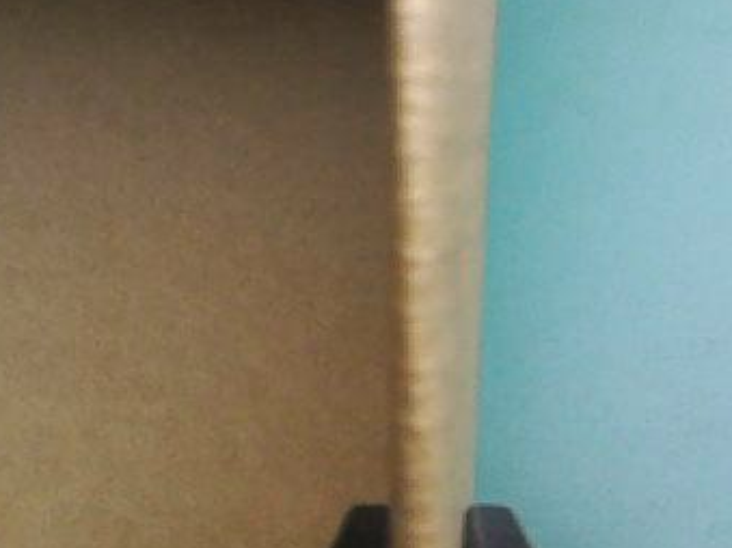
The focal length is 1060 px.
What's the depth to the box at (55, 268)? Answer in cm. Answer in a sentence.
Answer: The camera is separated from the box at (55, 268) by 17.4 centimeters.
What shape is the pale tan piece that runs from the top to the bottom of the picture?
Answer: Long, narrow, upright strip
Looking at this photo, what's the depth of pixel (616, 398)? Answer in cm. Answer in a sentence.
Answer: The camera is separated from pixel (616, 398) by 40.7 centimeters.
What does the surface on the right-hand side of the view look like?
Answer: Plain, light blue-teal surface
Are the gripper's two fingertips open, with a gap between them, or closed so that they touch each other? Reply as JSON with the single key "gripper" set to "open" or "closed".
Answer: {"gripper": "open"}
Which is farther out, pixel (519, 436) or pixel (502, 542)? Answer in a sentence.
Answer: Of the pair pixel (519, 436) and pixel (502, 542), the one farther out is pixel (519, 436).
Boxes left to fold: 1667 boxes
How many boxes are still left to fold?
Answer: 1667 boxes
